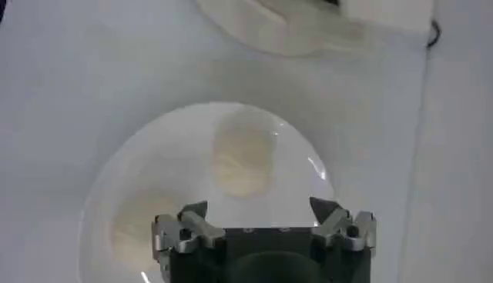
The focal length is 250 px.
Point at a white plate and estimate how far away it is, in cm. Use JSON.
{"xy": [156, 177], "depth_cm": 28.9}
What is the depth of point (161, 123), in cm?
27.7
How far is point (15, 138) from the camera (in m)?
0.25
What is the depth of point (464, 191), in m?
0.47
